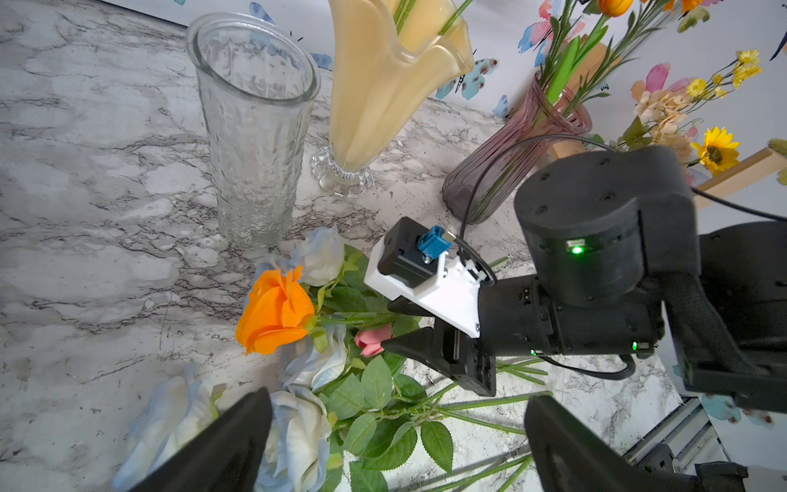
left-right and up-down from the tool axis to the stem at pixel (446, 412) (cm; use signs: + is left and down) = (-5.8, +21.7)
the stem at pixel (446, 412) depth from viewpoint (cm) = 32.4
